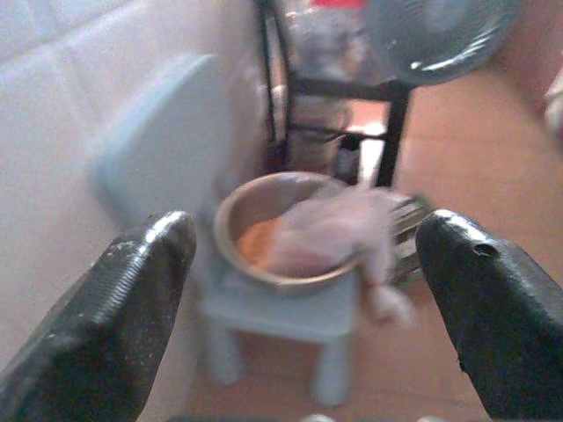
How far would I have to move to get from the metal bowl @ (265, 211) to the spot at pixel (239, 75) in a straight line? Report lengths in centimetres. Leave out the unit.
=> 35.5
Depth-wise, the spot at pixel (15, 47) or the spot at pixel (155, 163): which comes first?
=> spot at pixel (15, 47)
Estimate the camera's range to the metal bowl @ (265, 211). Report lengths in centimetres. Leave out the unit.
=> 77.4
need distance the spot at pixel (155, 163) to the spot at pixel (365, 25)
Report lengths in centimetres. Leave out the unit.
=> 41.1
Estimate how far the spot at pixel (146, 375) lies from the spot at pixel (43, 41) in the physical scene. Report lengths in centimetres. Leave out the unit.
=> 37.1
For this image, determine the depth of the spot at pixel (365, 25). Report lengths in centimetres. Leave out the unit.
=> 59.4
